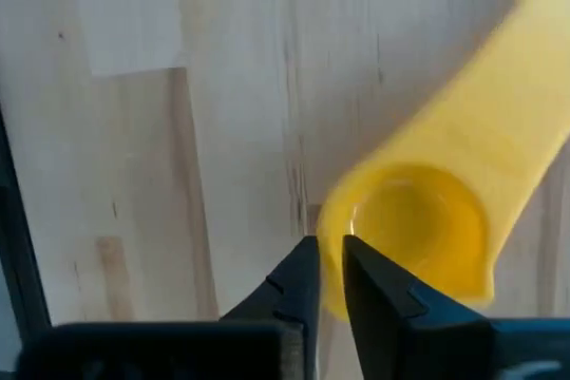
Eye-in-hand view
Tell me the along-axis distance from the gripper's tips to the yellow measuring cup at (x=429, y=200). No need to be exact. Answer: roughly 0.01 m
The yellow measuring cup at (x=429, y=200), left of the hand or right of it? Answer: right
